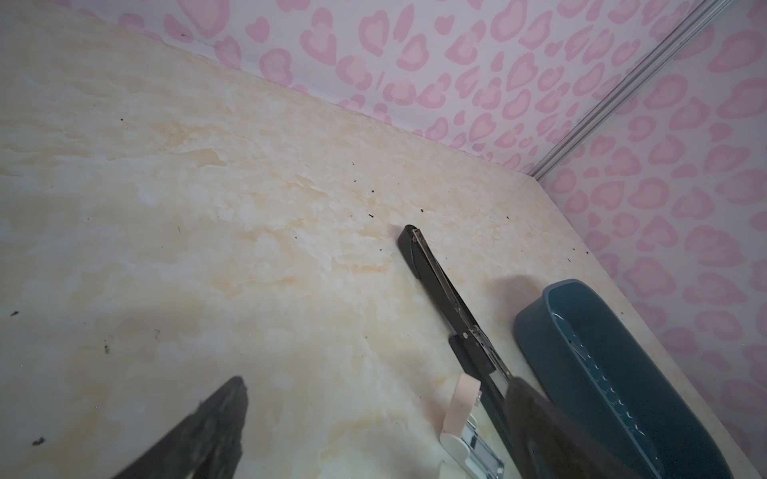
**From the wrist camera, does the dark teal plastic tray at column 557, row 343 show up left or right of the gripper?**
Right

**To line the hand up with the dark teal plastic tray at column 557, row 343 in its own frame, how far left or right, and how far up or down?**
21 cm right, then 15 cm down

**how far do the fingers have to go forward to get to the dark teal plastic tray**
16 cm

